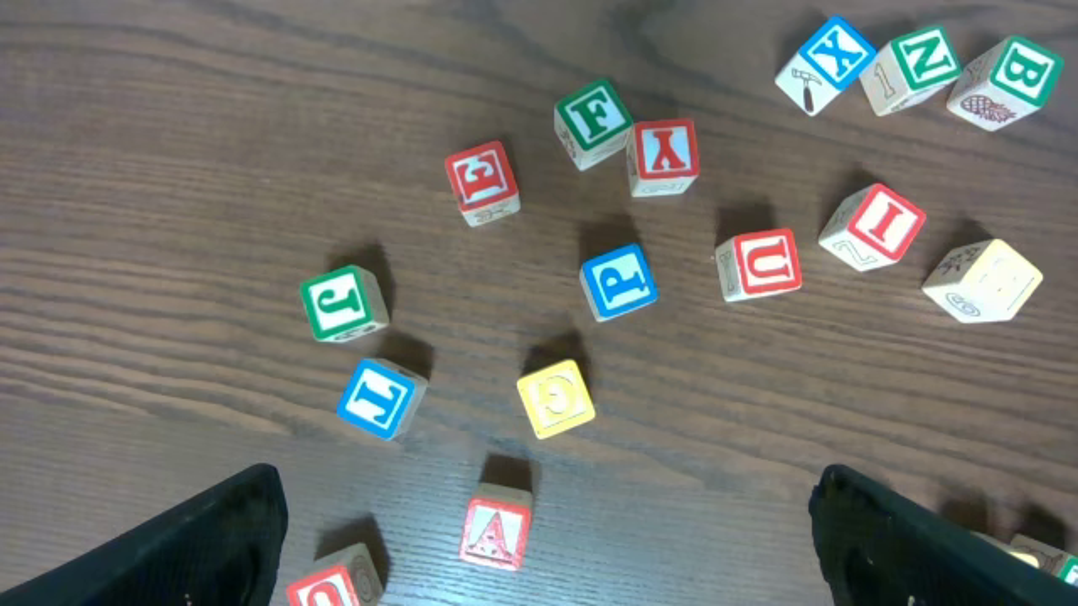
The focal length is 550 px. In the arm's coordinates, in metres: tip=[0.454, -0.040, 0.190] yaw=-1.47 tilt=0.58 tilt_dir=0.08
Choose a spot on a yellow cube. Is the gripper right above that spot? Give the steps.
Yellow cube: pixel (551, 388)
Where the gripper would land: (535, 416)
Error right in the picture ≈ 0.007 m
Error up in the picture ≈ 0.013 m
Picture right, in the arm's axes = (cos(yaw), sin(yaw)) = (cos(-1.47), sin(-1.47)) = (0.101, -0.995)
Picture up, in the arm's axes = (-sin(yaw), cos(yaw)) = (0.995, 0.101)
Move = error right × picture right + error up × picture up = 0.007 × (0.101, -0.995) + 0.013 × (0.995, 0.101) = (0.014, -0.006) m
Goal = tip + move = (0.454, -0.040) + (0.014, -0.006) = (0.468, -0.046) m
Length of the move = √(0.014² + (-0.006)²) = 0.015 m
Lined up (within 0.02 m)? 0.015 < 0.02, so yes
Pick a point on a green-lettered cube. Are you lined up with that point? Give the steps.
Green-lettered cube: pixel (342, 293)
Where the gripper would land: (535, 416)
Error right in the picture ≈ -0.095 m
Error up in the picture ≈ 0.058 m
Picture right, in the arm's axes = (cos(yaw), sin(yaw)) = (cos(-1.47), sin(-1.47)) = (0.101, -0.995)
Picture up, in the arm's axes = (-sin(yaw), cos(yaw)) = (0.995, 0.101)
Move = error right × picture right + error up × picture up = -0.095 × (0.101, -0.995) + 0.058 × (0.995, 0.101) = (0.048, 0.100) m
Goal = tip + move = (0.454, -0.040) + (0.048, 0.100) = (0.502, 0.060) m
Length of the move = √(0.048² + 0.100²) = 0.111 m
Lined up (within 0.02 m)? 0.111 ≥ 0.02, so no
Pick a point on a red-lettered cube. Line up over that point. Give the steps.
Red-lettered cube: pixel (477, 167)
Where the gripper would land: (535, 416)
Error right in the picture ≈ -0.030 m
Error up in the picture ≈ 0.122 m
Picture right, in the arm's axes = (cos(yaw), sin(yaw)) = (cos(-1.47), sin(-1.47)) = (0.101, -0.995)
Picture up, in the arm's axes = (-sin(yaw), cos(yaw)) = (0.995, 0.101)
Move = error right × picture right + error up × picture up = -0.030 × (0.101, -0.995) + 0.122 × (0.995, 0.101) = (0.118, 0.042) m
Goal = tip + move = (0.454, -0.040) + (0.118, 0.042) = (0.572, 0.002) m
Length of the move = √(0.118² + 0.042²) = 0.125 m
Lined up to begin with (within 0.02 m)? 0.125 ≥ 0.02, so no
